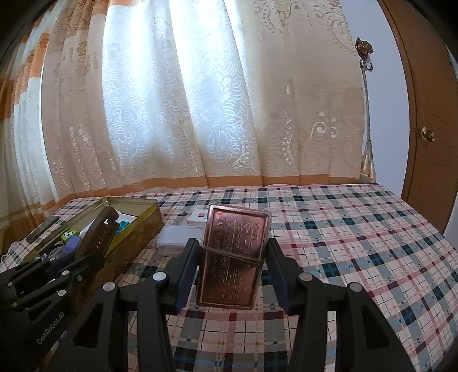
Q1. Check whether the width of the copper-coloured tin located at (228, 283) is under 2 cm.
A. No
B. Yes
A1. A. No

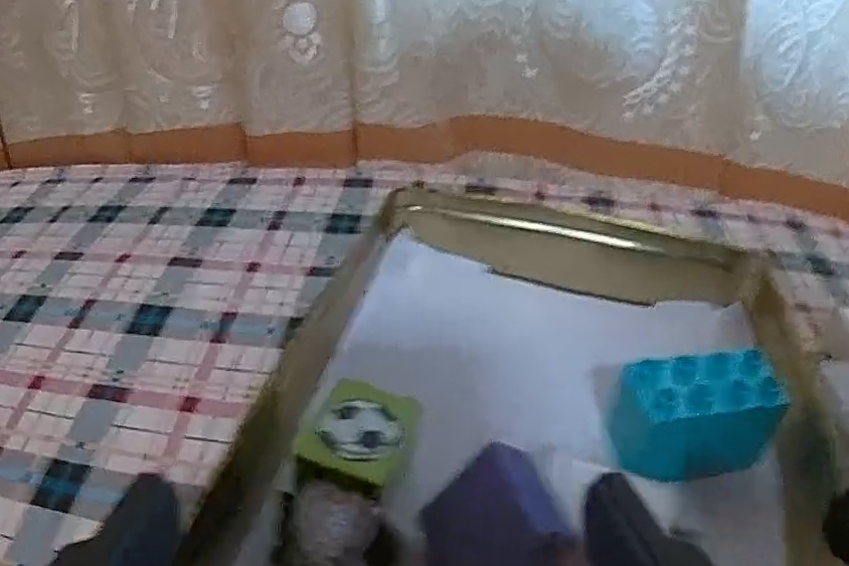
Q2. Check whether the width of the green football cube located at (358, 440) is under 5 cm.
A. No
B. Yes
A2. B. Yes

